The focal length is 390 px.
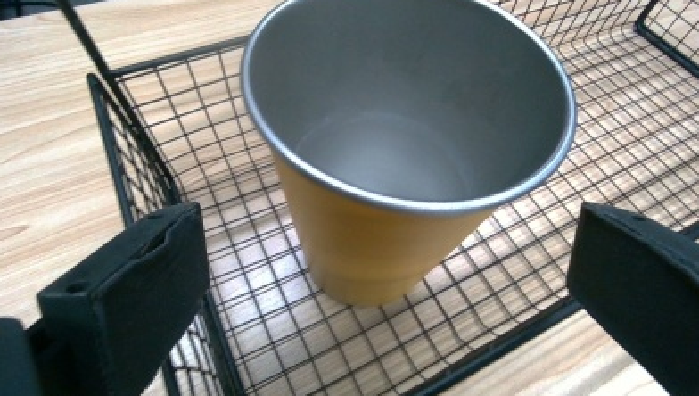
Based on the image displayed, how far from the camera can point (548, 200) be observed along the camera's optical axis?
21.4 cm

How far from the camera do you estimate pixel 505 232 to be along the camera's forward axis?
20.4 cm

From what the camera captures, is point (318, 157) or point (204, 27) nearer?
point (318, 157)

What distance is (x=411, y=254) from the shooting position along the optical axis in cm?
10.8

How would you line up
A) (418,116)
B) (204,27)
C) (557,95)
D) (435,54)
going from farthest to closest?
(204,27) > (418,116) > (435,54) > (557,95)

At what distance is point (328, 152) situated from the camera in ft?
0.53

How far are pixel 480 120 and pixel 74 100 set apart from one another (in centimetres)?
23.8

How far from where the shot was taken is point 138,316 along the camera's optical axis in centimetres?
6.4

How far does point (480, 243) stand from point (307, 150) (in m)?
0.11

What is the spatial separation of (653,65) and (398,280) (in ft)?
0.93

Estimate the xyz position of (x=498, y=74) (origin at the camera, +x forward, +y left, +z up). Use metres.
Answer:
(0.123, -0.048, 0.040)

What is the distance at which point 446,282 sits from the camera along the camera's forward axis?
0.19 m

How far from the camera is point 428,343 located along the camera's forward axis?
0.17 m

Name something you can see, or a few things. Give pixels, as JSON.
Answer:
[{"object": "black wire basket", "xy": [132, 148]}]

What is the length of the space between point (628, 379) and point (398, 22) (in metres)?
0.18

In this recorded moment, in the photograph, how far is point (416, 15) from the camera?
12.6 centimetres

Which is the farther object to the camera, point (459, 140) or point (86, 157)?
point (86, 157)

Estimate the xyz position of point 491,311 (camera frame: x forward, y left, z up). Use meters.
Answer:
(0.183, -0.067, -0.054)
